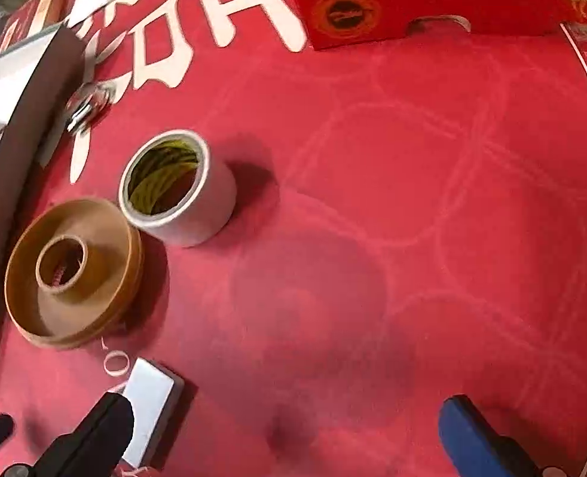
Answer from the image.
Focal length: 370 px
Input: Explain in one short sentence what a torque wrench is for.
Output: A torque wrench tightens bolts or nuts to a chosen torque.
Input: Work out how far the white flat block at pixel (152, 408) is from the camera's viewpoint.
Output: Approximately 13.9 cm
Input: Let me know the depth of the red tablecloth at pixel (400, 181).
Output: Approximately 15.4 cm
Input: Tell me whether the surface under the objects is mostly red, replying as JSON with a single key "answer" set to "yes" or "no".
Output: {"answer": "yes"}
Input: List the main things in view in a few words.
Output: White ring, brown round piece, white block, small metal piece, red box, red patterned surface, gripper tips
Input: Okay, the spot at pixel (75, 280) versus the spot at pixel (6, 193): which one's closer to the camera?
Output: The spot at pixel (75, 280)
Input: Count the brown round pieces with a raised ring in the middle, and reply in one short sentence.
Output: There is one brown round piece with a raised ring in the middle.
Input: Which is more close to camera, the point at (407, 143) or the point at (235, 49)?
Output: The point at (407, 143)
